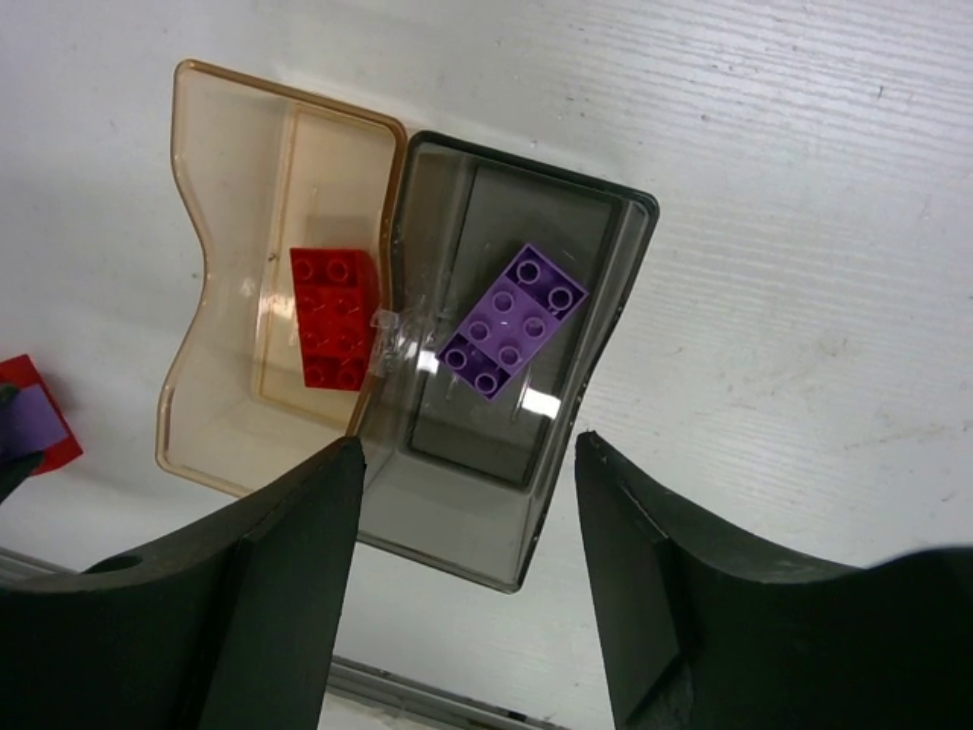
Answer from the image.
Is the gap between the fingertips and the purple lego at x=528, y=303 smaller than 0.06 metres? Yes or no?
no
